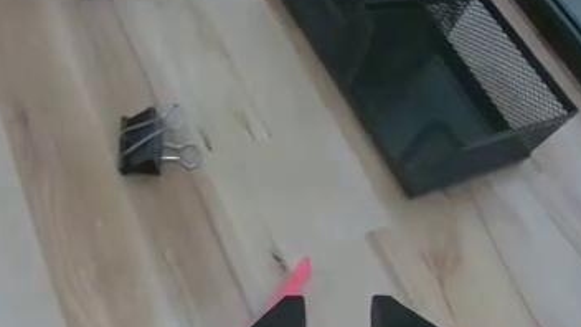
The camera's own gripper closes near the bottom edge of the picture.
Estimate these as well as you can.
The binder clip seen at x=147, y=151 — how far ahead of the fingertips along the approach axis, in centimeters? Still 16.2 centimeters.
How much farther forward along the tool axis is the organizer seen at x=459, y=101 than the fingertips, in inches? 10.8 inches from the fingertips.
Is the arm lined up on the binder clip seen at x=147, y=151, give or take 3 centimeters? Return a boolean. False
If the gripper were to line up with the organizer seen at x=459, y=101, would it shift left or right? It's right for the organizer seen at x=459, y=101.
